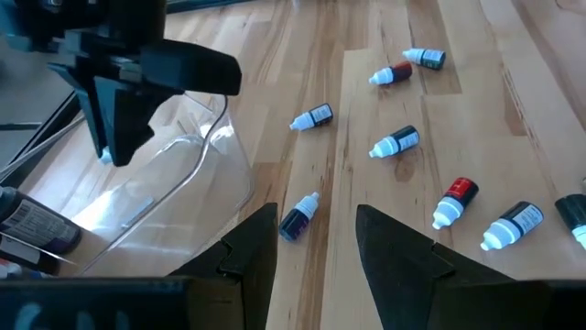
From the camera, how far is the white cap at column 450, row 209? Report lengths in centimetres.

23.0 centimetres

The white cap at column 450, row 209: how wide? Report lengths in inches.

0.6 inches

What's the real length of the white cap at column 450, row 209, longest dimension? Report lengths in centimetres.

2.6 centimetres

